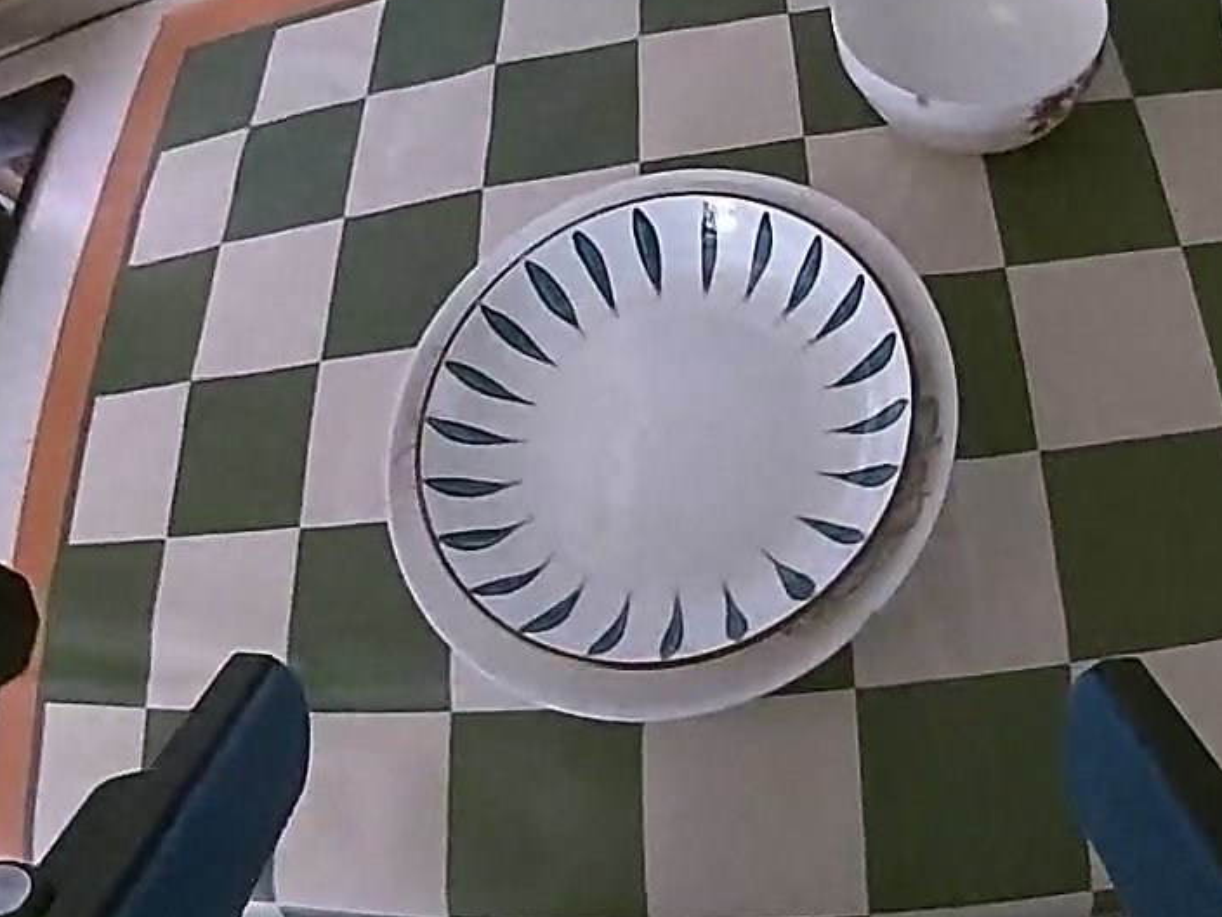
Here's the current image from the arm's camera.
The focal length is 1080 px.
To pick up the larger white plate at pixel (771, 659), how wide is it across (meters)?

Around 0.198 m, I'd say.

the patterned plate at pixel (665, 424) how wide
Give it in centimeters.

I'd put it at 16.9 cm.

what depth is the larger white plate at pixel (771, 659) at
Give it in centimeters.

Close to 31.3 cm.

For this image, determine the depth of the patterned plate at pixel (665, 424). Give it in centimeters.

About 38.0 cm from the camera.

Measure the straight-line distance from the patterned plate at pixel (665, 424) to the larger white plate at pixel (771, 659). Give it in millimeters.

Around 100 mm, point to point.

